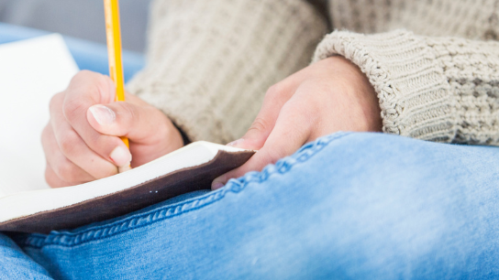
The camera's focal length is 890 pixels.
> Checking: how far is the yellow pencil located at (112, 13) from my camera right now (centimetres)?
54.7 centimetres
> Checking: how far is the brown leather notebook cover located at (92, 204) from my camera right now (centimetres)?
47.7 centimetres
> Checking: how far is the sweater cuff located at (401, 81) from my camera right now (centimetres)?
52.2 centimetres
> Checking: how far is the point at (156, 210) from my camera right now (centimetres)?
50.0 centimetres
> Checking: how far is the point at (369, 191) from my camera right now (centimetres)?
44.9 centimetres
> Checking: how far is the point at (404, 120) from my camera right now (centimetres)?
52.1 centimetres
